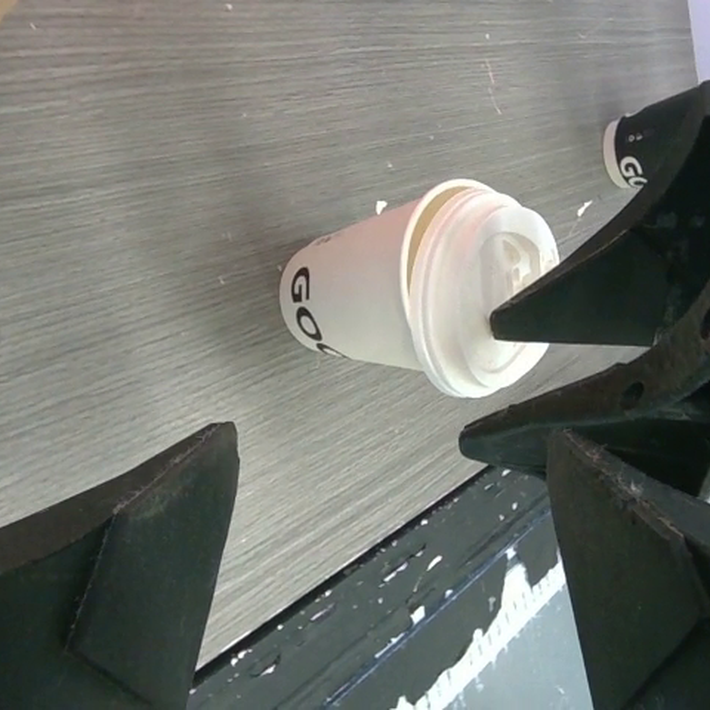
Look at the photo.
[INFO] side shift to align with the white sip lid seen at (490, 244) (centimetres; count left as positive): -3.9
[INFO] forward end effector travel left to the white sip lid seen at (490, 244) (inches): 4.6
